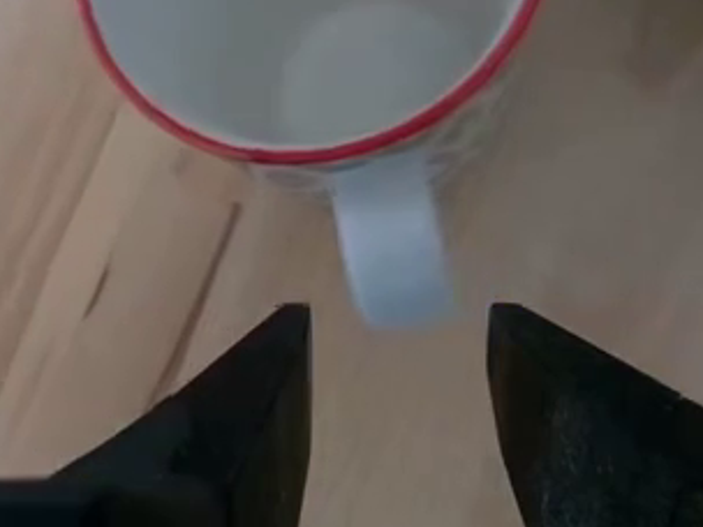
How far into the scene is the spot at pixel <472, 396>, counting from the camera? about 0.226 meters
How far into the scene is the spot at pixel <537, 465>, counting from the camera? about 0.089 meters
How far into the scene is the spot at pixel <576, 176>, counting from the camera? about 0.232 meters
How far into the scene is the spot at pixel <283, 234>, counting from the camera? about 0.274 meters
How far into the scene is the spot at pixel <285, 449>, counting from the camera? about 0.082 meters
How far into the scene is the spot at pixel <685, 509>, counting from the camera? about 0.059 meters
